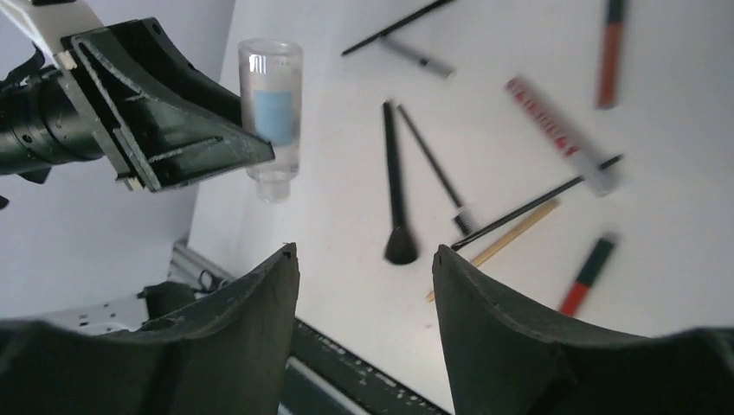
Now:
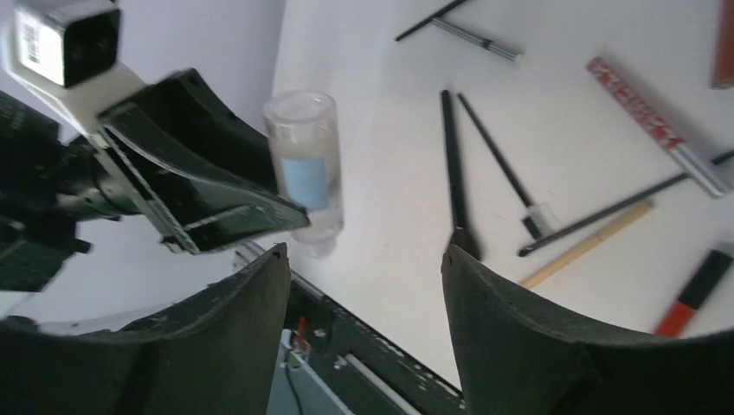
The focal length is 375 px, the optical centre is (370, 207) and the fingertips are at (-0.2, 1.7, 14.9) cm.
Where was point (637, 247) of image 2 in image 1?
[546, 239]
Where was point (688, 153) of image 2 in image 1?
[583, 160]
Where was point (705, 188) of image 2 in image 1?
[596, 188]
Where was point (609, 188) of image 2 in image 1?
[524, 189]
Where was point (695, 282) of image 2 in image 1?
[588, 265]
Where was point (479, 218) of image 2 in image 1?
[416, 218]
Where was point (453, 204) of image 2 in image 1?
[393, 206]
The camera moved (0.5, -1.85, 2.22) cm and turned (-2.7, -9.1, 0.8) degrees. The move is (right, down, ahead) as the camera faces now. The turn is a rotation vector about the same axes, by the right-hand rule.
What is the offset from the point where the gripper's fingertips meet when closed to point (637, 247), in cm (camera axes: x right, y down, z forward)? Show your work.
In image 1: (546, 239)
Lens distortion: small
With the camera's turn undone = (546, 239) rotated by (2.7, 9.1, -0.8) degrees = (625, 220)
Parallax in y = 220 - 247 = -27 px
Pixels from centre = 220 - 207 = 13 px
Depth = (focal length · move down - pixels from centre · move ahead) / parallax = (375 · (-1.85) - 13 · 2.22) / (-27) = (-693.75 - 28.86) / (-27) = -722.61 / (-27) = 26.8 cm
Right of the camera ≈ 19.4 cm
Down from the camera ≈ 2.9 cm
From the fingertips = (right, down, depth) - fingertips = (19.4, 2.9, 26.8) - (-0.2, 1.7, 14.9) = (19.6, 1.2, 11.9) cm
Between the fingers? no
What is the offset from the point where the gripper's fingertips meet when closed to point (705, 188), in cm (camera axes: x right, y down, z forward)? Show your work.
In image 1: (596, 188)
Lens distortion: small
With the camera's turn undone = (596, 188) rotated by (2.7, 9.1, -0.8) degrees = (687, 163)
Parallax in y = 163 - 188 = -25 px
Pixels from centre = 163 - 207 = -44 px
Depth = (focal length · move down - pixels from centre · move ahead) / parallax = (375 · (-1.85) - (-44) · 2.22) / (-25) = (-693.75 - (-97.68)) / (-25) = -596.07 / (-25) = 23.8 cm
Right of the camera ≈ 21.6 cm
Down from the camera ≈ -1.2 cm
From the fingertips = (right, down, depth) - fingertips = (21.6, -1.2, 23.8) - (-0.2, 1.7, 14.9) = (21.8, -2.9, 8.9) cm
Between the fingers? no
